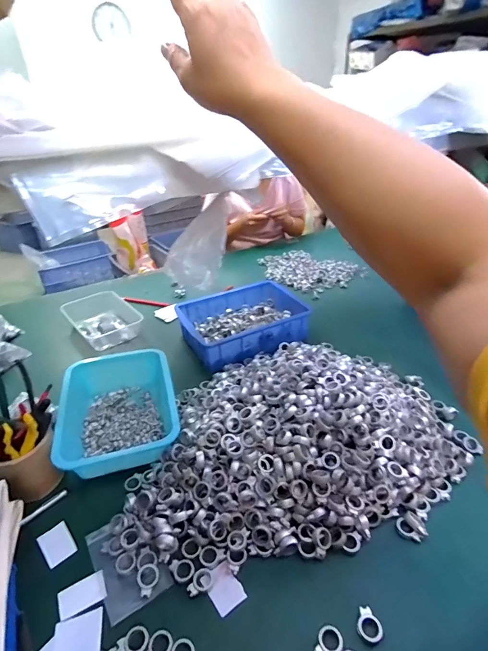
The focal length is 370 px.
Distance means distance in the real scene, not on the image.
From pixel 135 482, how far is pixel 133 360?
280mm

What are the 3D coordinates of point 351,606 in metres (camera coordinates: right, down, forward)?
(0.127, 0.332, 0.432)

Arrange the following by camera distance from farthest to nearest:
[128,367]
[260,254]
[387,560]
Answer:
[260,254]
[128,367]
[387,560]

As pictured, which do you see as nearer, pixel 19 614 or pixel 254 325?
pixel 19 614

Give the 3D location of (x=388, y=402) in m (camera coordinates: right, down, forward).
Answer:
(0.245, 0.130, 0.621)

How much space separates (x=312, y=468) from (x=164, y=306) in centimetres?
66.6

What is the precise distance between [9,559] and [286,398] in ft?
1.33

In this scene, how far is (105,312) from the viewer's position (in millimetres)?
1028

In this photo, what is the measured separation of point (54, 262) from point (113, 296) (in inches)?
69.25

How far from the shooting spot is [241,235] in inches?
58.37

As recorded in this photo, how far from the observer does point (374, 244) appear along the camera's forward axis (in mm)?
244

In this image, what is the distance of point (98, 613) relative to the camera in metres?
0.44

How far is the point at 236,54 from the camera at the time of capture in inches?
10.80

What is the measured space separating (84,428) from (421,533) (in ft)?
1.87

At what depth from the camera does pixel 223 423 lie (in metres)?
0.59

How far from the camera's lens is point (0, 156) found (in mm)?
337

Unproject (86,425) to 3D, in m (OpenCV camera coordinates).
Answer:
(-0.294, 0.186, 0.682)

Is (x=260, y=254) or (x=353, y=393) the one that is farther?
(x=260, y=254)

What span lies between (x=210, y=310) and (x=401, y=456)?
0.57 meters

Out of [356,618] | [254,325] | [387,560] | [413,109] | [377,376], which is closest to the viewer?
[356,618]

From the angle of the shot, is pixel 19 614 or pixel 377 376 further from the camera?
pixel 377 376

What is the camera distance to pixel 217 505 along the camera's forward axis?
1.715ft

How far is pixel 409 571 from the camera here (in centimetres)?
46.7
